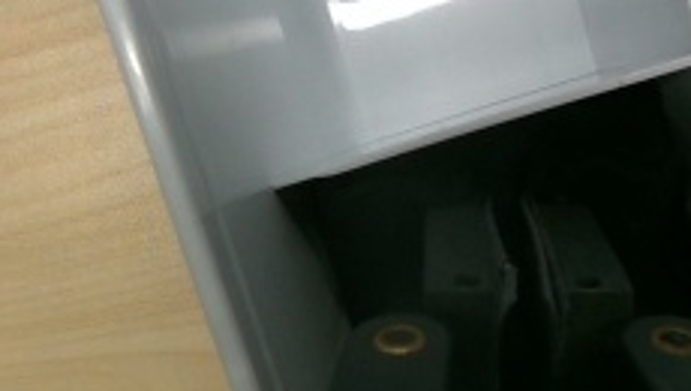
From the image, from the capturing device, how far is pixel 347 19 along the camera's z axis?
135 millimetres

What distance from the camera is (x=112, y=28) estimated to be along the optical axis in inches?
2.54

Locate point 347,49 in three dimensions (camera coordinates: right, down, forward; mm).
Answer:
(1, -30, 136)

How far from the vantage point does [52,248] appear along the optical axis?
15.2 cm

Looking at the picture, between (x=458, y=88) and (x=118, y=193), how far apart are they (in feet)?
0.25

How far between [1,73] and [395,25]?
8.4 centimetres

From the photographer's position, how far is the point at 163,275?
0.15 metres

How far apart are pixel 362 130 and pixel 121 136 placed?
2.04 inches

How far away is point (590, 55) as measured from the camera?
0.13m

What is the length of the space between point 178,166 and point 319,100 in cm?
7.1

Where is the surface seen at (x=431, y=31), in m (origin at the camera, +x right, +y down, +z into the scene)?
(0.018, -0.034, 0.133)

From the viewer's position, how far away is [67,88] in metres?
0.15

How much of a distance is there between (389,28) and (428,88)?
1.5 centimetres

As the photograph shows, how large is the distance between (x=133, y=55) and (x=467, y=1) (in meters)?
0.08

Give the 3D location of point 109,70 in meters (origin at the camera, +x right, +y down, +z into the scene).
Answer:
(-0.049, -0.026, 0.145)

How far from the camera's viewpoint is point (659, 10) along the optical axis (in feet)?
0.29

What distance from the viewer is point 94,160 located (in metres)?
0.15

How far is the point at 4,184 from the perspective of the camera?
152 millimetres
